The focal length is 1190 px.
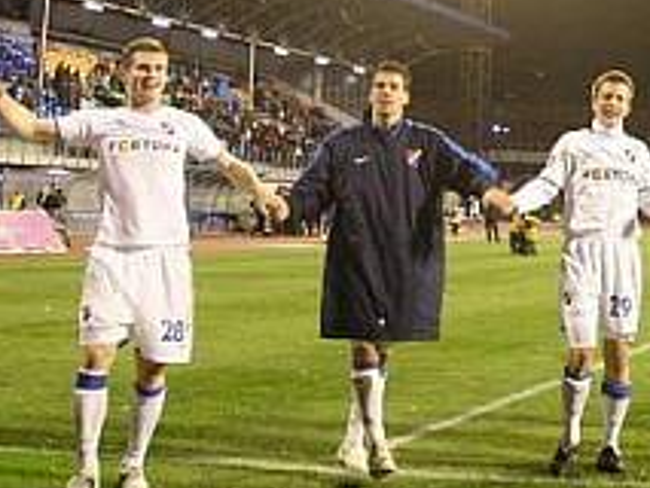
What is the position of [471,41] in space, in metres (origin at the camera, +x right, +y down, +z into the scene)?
(8.83, -12.30, 71.99)

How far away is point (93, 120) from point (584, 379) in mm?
3088

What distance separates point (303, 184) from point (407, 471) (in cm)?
176

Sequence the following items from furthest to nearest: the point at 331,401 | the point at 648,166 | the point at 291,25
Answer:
the point at 291,25 > the point at 331,401 > the point at 648,166

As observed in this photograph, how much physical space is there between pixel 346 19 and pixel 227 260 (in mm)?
36547

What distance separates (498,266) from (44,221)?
44.1 ft

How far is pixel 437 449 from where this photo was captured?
766cm

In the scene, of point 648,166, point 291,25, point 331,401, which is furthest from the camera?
point 291,25

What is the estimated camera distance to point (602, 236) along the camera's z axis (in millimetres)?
6814

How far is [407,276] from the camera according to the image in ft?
22.6

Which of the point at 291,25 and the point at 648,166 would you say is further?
the point at 291,25

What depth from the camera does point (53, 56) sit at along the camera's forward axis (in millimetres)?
54967

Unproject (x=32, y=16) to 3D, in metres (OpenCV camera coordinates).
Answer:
(-11.92, -9.86, 55.65)

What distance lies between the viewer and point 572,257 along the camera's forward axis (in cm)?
694

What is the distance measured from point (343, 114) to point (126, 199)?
64796 mm

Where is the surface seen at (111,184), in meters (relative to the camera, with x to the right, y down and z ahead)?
(-1.07, -0.33, 6.89)

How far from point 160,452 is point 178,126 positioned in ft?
6.96

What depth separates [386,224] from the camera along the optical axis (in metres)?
6.98

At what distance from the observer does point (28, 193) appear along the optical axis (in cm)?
4534

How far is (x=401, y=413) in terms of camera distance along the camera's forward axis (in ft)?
29.7

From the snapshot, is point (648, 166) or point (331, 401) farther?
point (331, 401)

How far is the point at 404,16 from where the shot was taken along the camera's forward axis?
65.4 m
